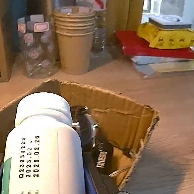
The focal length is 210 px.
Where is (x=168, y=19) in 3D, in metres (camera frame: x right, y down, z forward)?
(0.167, -0.168, 0.420)

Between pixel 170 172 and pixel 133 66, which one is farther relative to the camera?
pixel 133 66

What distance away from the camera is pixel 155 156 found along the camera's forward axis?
237mm

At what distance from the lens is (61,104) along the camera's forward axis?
11.7 cm

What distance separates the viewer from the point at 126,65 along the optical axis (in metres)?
0.428

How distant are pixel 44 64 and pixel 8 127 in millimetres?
182

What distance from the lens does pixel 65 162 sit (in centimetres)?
9.0

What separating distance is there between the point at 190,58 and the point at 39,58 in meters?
0.338

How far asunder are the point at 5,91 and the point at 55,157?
27.1 cm

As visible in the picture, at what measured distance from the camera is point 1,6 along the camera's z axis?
283 millimetres

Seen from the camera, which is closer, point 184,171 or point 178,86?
point 184,171

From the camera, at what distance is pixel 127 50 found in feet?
1.356

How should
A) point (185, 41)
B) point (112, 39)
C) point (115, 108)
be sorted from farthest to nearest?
point (112, 39), point (185, 41), point (115, 108)

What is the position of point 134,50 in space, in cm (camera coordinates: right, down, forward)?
(8.1, -9.4, 41.5)

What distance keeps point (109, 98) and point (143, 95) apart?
0.143 m

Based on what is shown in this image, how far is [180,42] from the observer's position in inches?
16.57

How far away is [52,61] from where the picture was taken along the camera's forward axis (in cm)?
35.8

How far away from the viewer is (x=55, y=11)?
32.2 cm

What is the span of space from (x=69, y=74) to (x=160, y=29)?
0.708 ft

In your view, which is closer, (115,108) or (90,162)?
(90,162)

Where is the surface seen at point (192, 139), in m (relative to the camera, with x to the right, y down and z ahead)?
(0.137, 0.056, 0.264)

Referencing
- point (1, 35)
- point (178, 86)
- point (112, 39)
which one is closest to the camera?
point (1, 35)

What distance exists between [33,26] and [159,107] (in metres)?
0.234
